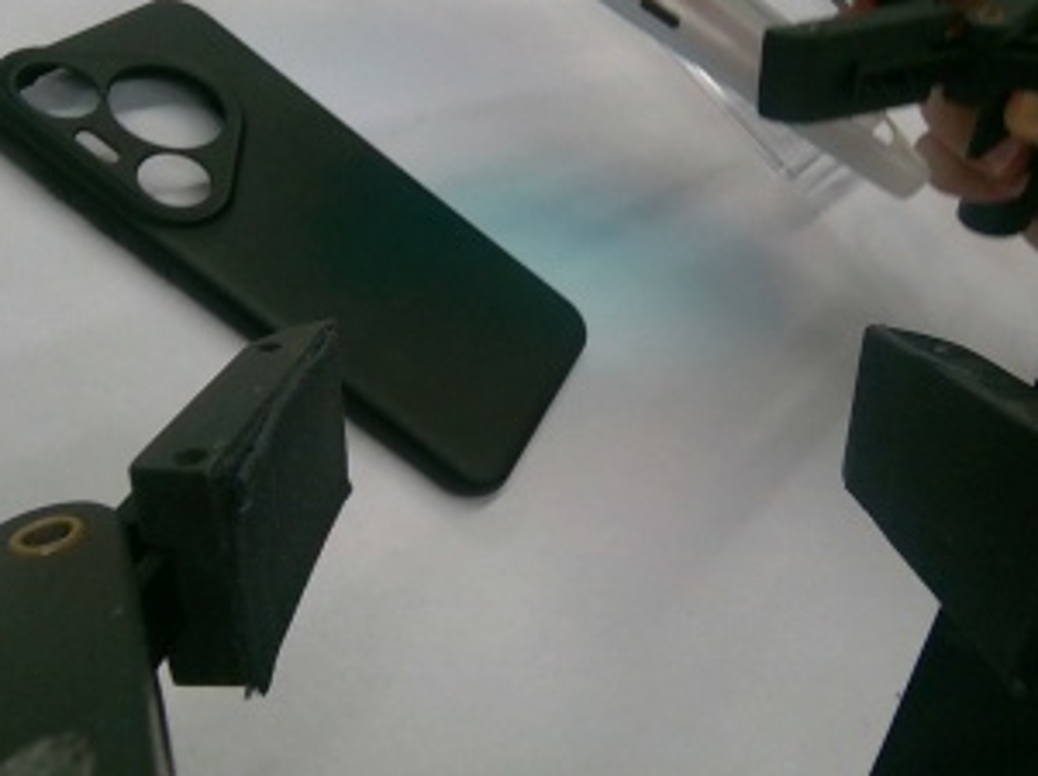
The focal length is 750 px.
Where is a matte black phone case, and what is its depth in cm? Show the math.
Position in the image: (318, 239)
Endpoints: (57, 44), (537, 426)
Size in pixels = sqrt((537 - 57)^2 + (426 - 44)^2) = 613 px
Physical size ≈ 16.2 cm
Depth = focal length * physical size / size in pixels = 750 * 16.2 / 613 = 19.8 cm
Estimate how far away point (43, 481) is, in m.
0.15
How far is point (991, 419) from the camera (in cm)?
8.0
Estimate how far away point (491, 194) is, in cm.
26.0
